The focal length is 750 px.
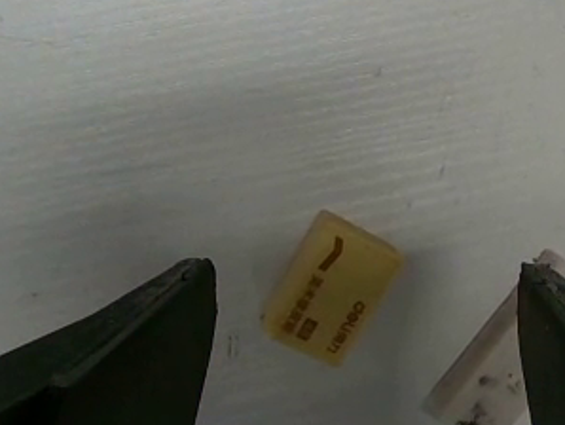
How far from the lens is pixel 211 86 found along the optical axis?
17.7 cm

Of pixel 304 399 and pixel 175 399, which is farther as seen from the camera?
pixel 304 399

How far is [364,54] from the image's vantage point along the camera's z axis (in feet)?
0.58

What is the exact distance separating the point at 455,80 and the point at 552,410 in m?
0.09

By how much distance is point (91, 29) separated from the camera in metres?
0.17

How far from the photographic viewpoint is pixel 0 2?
16.8 cm

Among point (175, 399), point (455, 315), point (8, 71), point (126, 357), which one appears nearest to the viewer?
point (126, 357)

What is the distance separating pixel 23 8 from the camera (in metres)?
0.17

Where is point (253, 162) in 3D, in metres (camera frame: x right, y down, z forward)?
(-0.007, -0.012, 0.182)

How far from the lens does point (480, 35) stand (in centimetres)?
17.9

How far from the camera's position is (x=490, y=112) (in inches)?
7.27

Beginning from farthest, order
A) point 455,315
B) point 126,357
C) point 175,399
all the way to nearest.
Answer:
point 455,315 > point 175,399 > point 126,357

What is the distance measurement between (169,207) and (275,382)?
55 mm

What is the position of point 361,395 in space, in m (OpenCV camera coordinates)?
(0.022, 0.050, 0.203)

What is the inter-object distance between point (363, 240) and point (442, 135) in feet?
0.11

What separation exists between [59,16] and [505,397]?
0.14 m

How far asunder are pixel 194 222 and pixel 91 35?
49 millimetres

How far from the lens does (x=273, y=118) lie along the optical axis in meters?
0.18

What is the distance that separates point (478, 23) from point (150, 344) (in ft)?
0.37

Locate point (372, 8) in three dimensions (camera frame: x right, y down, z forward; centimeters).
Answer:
(2.2, -4.8, 17.5)

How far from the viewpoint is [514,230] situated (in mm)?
194

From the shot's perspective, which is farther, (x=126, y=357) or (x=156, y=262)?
(x=156, y=262)

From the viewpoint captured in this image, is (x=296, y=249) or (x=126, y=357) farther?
(x=296, y=249)
